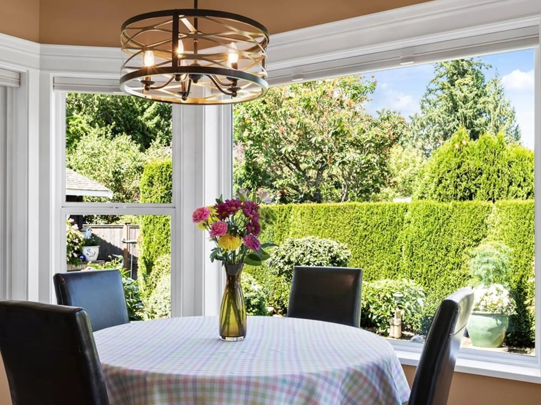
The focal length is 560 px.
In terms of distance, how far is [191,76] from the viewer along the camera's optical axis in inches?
82.0

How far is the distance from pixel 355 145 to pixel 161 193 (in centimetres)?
131

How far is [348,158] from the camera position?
10.9 ft

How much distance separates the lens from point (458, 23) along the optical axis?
9.18ft

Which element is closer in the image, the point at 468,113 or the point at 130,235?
the point at 468,113

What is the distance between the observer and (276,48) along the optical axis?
3.40m

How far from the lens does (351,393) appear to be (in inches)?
70.9

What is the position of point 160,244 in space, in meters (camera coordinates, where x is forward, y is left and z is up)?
(3.69, 0.73, -0.28)

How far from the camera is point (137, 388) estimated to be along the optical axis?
5.53 ft

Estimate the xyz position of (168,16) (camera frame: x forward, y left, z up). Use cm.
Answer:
(211, 38, 70)

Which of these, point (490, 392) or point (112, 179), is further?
point (112, 179)

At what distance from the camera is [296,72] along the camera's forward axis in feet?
11.0

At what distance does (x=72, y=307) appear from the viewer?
5.52ft

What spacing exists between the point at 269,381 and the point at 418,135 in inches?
73.8

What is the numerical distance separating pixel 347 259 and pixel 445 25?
1.37 metres

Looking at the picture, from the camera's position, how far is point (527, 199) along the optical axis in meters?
2.74

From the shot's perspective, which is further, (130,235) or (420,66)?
(130,235)

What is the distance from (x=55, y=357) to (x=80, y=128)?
235 cm

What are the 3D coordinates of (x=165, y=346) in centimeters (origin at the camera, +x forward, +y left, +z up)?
(207, 39, -54)

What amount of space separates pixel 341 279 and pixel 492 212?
2.71ft

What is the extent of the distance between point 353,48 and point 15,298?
8.07 ft
